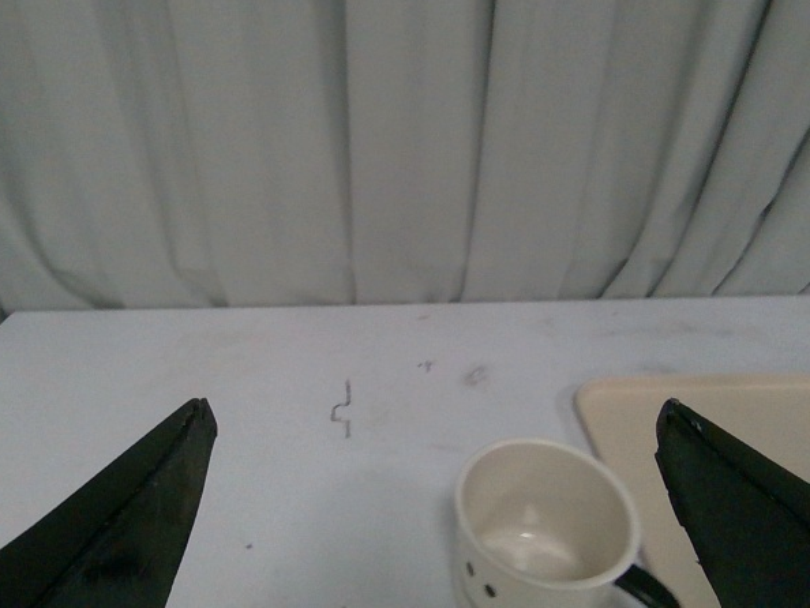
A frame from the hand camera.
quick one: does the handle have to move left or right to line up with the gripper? Left
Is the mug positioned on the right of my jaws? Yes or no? Yes
